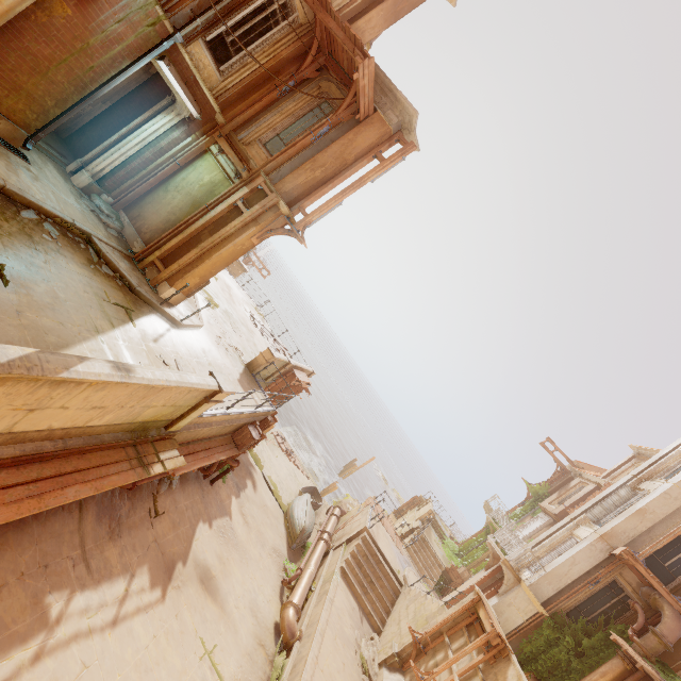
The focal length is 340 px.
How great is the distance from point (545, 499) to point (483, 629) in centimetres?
2172

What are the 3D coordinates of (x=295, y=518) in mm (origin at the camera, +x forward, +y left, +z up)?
(16984, 2256, -8890)

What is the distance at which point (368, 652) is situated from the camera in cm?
1195

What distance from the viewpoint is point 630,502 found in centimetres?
1549

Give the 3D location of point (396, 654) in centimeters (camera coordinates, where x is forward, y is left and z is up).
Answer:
(1173, -192, -1083)

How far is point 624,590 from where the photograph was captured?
13977mm

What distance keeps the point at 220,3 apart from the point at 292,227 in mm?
5070

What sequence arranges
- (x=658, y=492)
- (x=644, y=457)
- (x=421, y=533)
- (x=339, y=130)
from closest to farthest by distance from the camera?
(x=339, y=130) < (x=658, y=492) < (x=421, y=533) < (x=644, y=457)

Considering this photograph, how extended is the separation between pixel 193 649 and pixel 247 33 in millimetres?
16493

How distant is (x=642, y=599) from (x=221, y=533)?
650 inches

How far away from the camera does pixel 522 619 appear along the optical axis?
14.2 metres

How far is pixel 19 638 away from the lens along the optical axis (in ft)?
14.9

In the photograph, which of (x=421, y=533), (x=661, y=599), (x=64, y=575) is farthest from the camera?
(x=421, y=533)

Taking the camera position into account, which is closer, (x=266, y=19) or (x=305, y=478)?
(x=266, y=19)

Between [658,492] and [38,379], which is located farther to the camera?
[658,492]

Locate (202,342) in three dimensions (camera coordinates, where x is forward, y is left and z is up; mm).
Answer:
(11164, 4518, -52)

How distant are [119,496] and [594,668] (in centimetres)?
1709

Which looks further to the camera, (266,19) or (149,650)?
(266,19)

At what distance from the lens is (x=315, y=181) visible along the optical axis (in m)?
10.1

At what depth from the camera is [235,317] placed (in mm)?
17297

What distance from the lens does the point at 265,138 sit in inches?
430

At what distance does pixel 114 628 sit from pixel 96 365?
524 centimetres

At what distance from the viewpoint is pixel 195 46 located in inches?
338
